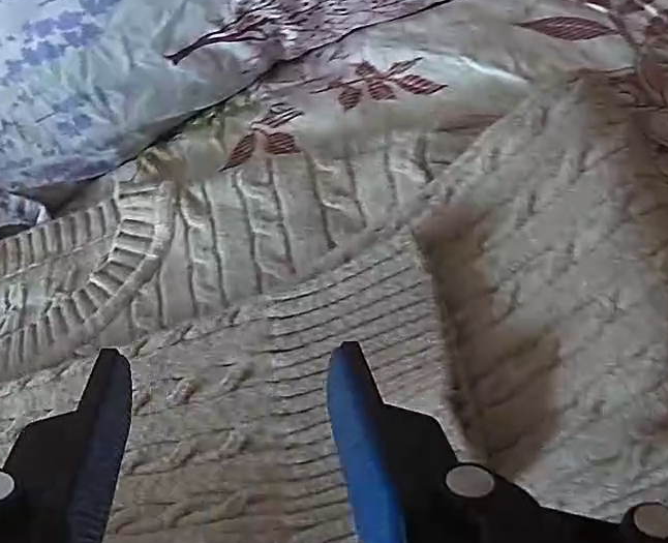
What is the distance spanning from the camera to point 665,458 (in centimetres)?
11.2

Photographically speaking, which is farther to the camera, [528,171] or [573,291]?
[528,171]

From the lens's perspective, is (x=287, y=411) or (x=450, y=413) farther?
(x=287, y=411)

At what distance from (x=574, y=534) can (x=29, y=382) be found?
7.78 inches

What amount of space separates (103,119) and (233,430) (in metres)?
0.165

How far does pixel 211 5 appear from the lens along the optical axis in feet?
0.758

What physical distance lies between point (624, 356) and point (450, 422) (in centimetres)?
4.3

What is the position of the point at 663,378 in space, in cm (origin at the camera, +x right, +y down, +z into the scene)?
(7.1, 2.4, 12.3)

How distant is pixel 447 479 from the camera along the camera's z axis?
0.084m

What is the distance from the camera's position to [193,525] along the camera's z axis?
15.7cm

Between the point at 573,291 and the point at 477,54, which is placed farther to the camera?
the point at 477,54

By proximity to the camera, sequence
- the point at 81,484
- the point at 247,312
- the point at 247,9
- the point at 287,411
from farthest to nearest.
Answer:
the point at 247,9 > the point at 247,312 > the point at 287,411 > the point at 81,484

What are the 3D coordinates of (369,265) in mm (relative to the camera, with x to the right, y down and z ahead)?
(10, -2, 179)

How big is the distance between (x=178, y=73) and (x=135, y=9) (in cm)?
4.0

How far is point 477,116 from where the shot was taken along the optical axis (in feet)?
0.736

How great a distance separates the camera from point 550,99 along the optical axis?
0.179 metres

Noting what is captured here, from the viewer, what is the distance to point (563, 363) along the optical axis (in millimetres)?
144

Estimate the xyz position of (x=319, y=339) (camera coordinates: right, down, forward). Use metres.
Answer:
(-0.004, 0.019, 0.177)

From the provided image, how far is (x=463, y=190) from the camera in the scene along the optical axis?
185 mm

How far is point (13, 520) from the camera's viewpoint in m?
0.070

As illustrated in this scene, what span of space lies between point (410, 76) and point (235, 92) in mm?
87

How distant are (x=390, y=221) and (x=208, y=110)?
142mm

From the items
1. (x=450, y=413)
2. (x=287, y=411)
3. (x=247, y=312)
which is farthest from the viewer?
(x=247, y=312)
